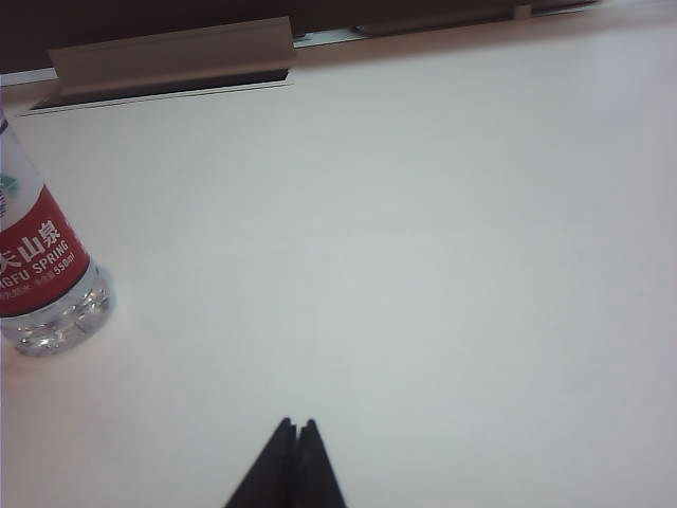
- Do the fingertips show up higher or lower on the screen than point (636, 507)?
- In the picture, the fingertips appear higher than point (636, 507).
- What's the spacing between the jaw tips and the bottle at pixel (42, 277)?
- The bottle at pixel (42, 277) is 22.6 centimeters away.
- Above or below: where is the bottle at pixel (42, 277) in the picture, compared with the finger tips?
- In the picture, the bottle at pixel (42, 277) is above the finger tips.
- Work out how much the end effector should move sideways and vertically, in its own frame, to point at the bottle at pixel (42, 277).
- The gripper should go 15.7 centimeters to the left and 6.6 centimeters down.
